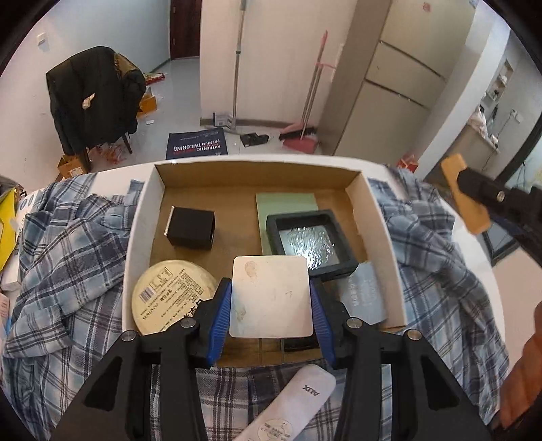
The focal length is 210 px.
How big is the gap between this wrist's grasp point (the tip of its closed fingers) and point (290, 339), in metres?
0.060

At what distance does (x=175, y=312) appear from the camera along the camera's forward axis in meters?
0.121

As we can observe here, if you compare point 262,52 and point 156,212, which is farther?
point 262,52

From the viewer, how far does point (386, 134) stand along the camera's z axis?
1052 mm

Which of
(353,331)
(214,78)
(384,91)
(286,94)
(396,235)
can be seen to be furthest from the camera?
(286,94)

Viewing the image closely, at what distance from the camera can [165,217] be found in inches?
7.87

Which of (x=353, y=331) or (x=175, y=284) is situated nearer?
(x=353, y=331)

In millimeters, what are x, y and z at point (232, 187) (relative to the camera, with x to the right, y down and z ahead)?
(-43, -47, 230)

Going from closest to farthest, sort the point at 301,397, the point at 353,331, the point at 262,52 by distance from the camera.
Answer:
the point at 353,331 → the point at 301,397 → the point at 262,52

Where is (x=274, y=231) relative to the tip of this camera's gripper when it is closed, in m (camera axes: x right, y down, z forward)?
(0.004, -0.033, 0.051)

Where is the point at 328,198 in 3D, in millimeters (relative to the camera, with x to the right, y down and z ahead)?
(70, -37, 245)

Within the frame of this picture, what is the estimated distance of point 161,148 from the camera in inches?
50.28

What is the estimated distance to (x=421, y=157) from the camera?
1.252 meters

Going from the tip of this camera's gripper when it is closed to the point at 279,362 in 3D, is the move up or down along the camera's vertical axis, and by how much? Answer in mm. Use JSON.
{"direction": "down", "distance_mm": 58}

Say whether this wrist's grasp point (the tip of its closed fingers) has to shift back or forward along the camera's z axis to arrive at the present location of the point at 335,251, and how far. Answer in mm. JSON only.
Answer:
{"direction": "forward", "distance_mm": 50}

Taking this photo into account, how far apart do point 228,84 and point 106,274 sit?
1.459m

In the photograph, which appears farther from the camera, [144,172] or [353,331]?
[144,172]

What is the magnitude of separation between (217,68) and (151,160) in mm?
778

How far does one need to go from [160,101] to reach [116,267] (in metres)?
2.266

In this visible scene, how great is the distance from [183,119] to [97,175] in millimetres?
1587

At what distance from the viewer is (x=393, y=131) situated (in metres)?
1.026

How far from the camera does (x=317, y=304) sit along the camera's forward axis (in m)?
0.095

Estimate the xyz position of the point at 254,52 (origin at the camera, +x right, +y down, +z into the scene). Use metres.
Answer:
(-0.105, -1.122, 0.965)

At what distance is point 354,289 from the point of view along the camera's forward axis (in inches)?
6.99

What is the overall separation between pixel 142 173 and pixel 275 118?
1451 millimetres

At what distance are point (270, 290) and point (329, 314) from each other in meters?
0.041

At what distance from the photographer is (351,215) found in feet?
0.787
